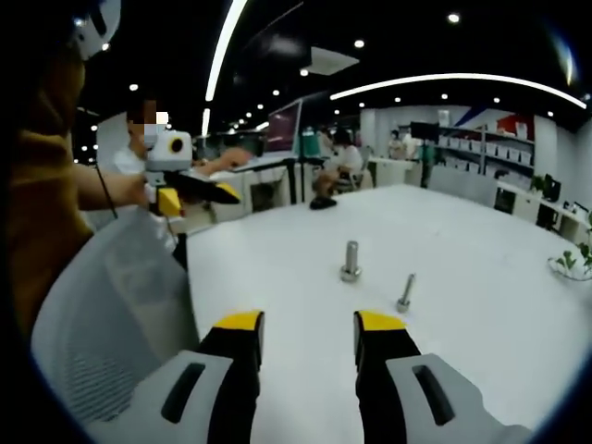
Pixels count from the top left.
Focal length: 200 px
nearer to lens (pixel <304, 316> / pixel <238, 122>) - pixel <304, 316>
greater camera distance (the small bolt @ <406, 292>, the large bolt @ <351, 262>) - the large bolt
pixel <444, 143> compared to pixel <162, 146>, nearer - pixel <162, 146>
